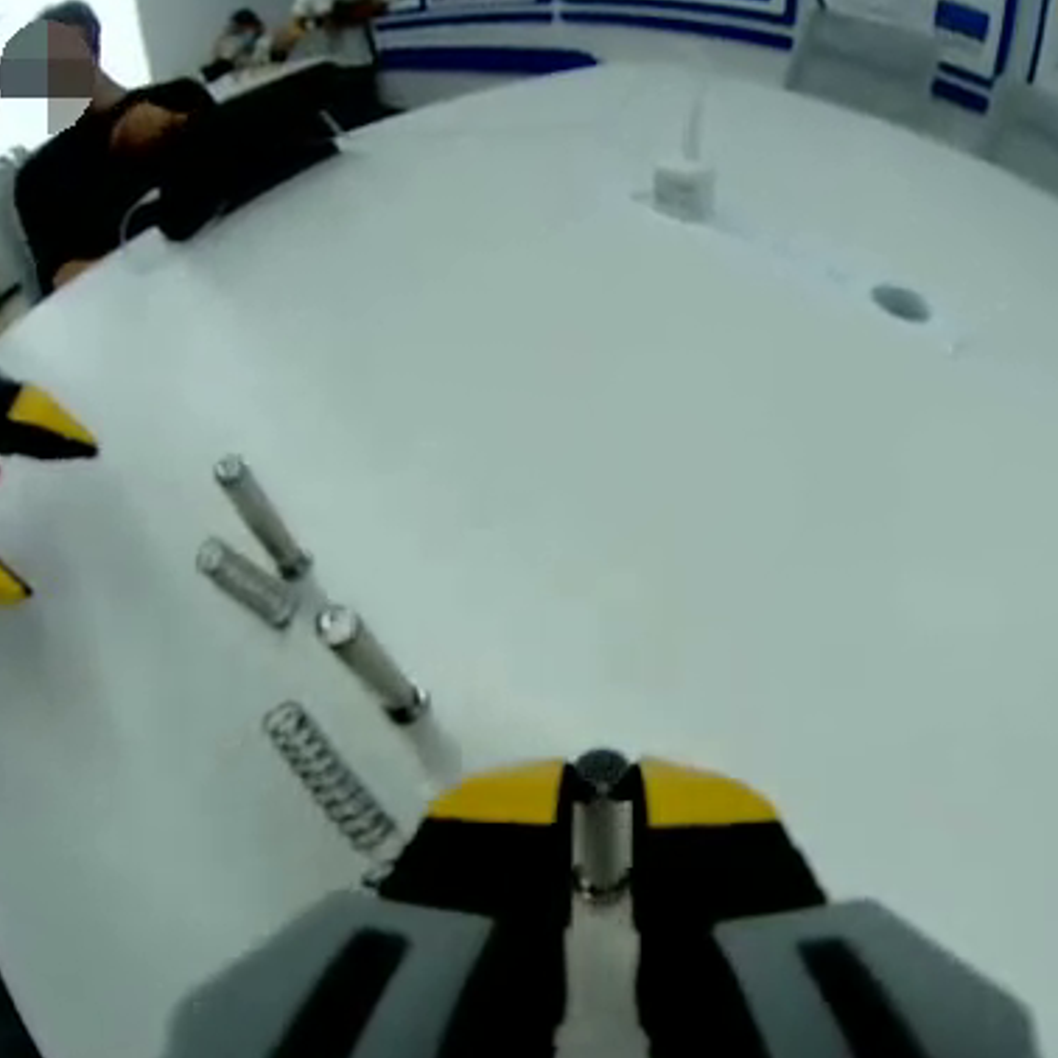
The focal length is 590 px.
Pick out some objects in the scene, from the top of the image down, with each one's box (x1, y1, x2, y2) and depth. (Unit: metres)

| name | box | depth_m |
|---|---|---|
| gray chair | [784, 11, 1005, 154] | 1.286 |
| black laptop | [154, 64, 339, 241] | 0.456 |
| metal spring | [263, 703, 397, 856] | 0.155 |

